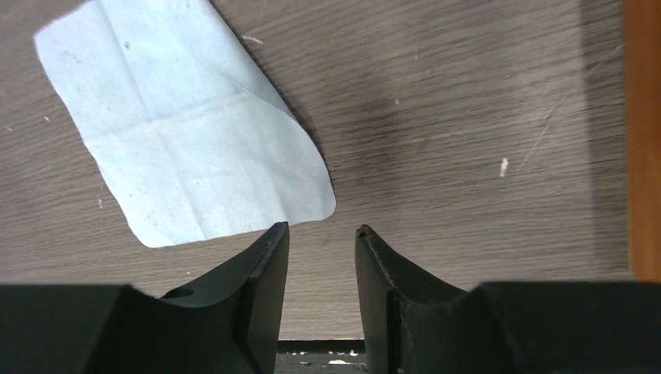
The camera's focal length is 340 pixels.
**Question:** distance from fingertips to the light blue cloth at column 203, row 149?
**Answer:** 0.080 meters.

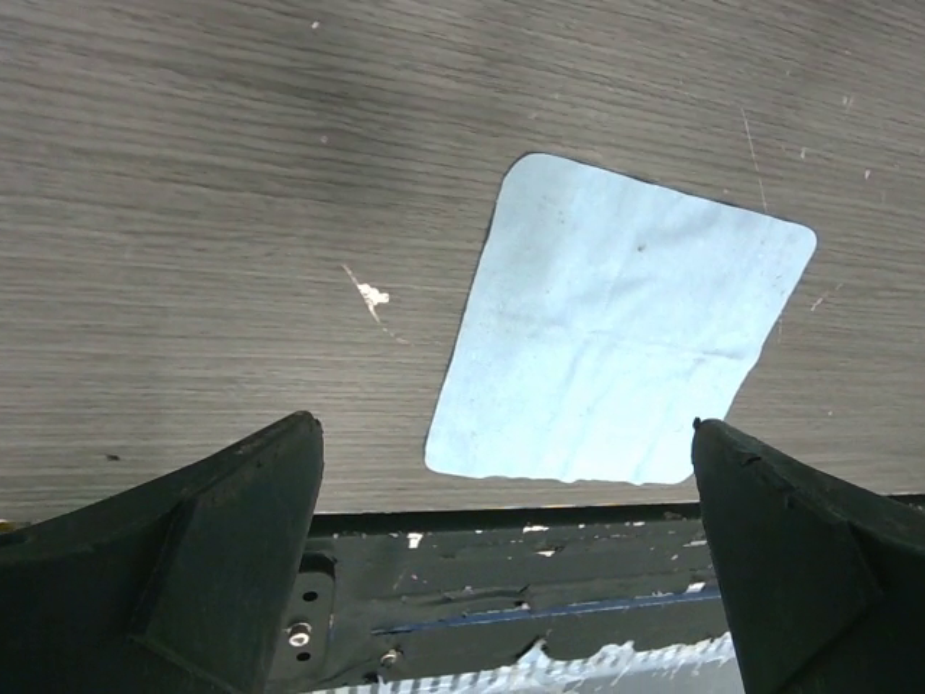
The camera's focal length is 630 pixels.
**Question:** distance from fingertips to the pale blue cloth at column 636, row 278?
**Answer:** 0.112 meters.

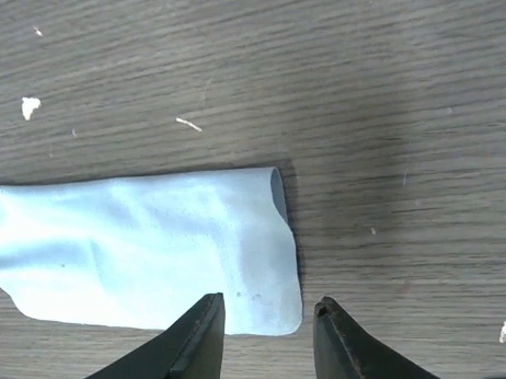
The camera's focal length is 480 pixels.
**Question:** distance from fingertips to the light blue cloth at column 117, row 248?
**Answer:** 0.070 meters.

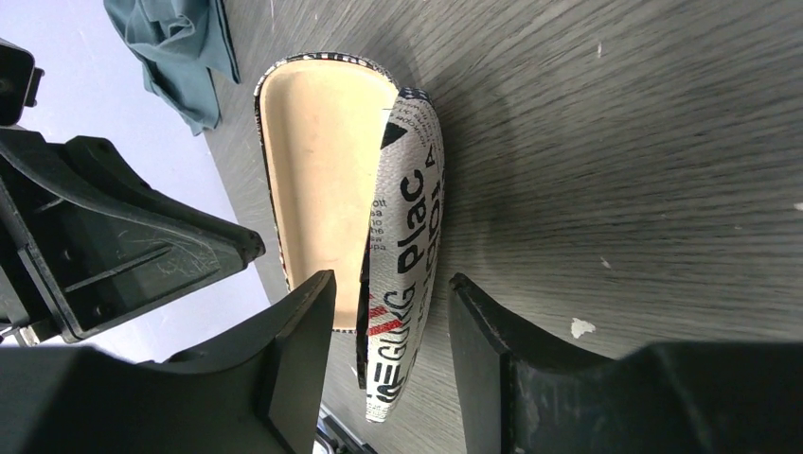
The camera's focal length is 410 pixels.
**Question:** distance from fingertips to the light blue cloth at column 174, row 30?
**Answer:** 0.341 meters.

